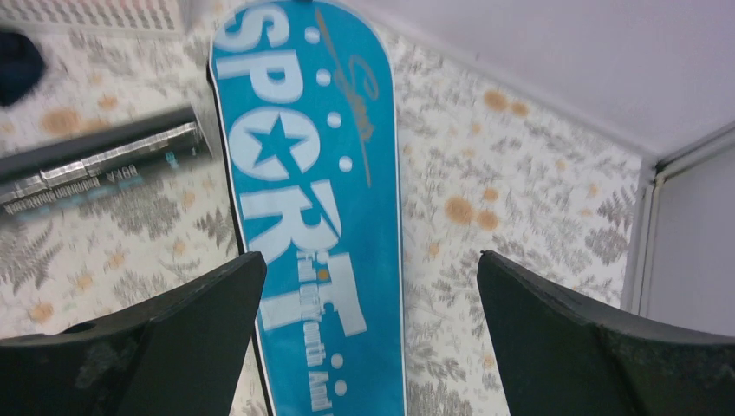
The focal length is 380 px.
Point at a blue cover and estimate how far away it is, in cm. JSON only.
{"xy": [299, 67], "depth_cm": 48.5}
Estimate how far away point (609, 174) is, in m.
0.56
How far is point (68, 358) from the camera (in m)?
0.06
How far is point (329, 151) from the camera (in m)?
0.45
